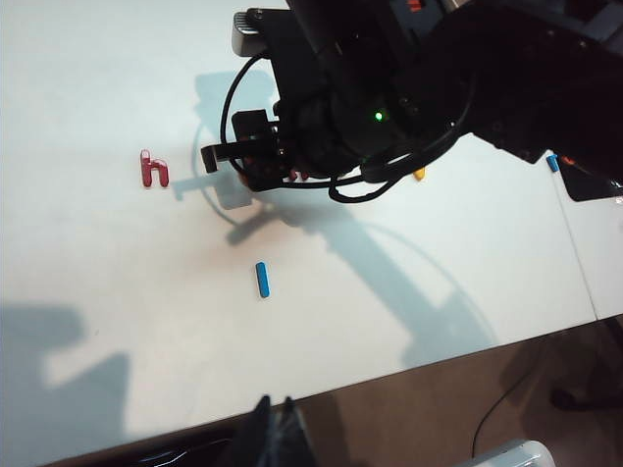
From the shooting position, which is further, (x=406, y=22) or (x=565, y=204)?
(x=565, y=204)

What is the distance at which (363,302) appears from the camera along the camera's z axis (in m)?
0.43

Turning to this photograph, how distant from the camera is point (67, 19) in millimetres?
397

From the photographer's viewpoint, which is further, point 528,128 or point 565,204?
point 565,204

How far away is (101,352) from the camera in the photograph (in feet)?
1.10

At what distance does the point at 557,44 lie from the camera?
16.0cm

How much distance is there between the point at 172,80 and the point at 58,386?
0.27 metres

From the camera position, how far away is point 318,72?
11.78 inches

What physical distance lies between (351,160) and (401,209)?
21.8cm

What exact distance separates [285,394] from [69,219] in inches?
8.86

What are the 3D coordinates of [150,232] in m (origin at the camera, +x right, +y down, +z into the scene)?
(-0.134, -0.001, 0.375)

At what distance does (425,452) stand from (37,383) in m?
1.21

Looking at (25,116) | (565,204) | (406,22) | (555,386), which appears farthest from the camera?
(555,386)

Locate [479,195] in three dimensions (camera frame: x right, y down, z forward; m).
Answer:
(0.204, -0.046, 0.540)

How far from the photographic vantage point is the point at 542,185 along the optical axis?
1.939ft

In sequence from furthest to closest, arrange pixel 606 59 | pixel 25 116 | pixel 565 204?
1. pixel 565 204
2. pixel 25 116
3. pixel 606 59

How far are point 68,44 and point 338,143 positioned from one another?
0.911 ft

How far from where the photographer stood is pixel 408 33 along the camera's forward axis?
20.7 centimetres

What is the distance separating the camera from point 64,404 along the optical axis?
0.32 metres

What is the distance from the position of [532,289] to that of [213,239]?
381mm

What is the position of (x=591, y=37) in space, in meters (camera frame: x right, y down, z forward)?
(0.097, -0.068, 0.154)

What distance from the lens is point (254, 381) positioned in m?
0.37

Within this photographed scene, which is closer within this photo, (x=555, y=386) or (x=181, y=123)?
(x=181, y=123)
